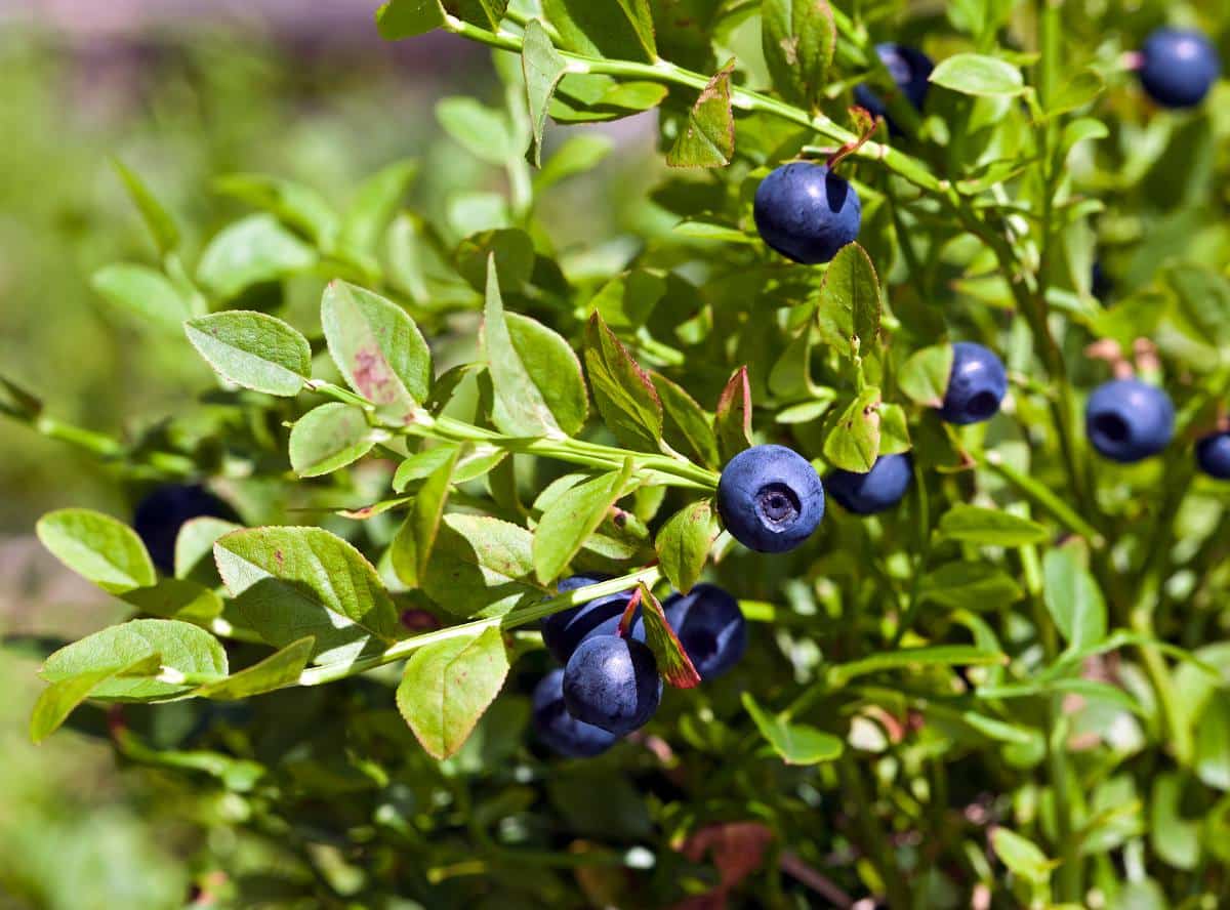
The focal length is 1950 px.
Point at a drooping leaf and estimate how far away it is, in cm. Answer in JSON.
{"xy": [137, 652], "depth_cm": 14.6}
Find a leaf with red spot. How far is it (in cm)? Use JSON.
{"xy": [665, 644], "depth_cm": 14.4}
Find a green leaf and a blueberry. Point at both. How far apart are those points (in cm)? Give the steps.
Green leaf: pixel (308, 591), depth ≈ 14.9 cm
Blueberry: pixel (770, 498), depth ≈ 14.2 cm
Gap across the image ≈ 3.6 cm
Depth gap = 14.9 − 14.2 = 0.7 cm
Distance = √(gap across the image² + depth gap²) = √(3.6² + 0.7²) = 3.7 cm
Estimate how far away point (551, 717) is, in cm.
17.8
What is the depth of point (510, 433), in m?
0.148
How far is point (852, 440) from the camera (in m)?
0.150
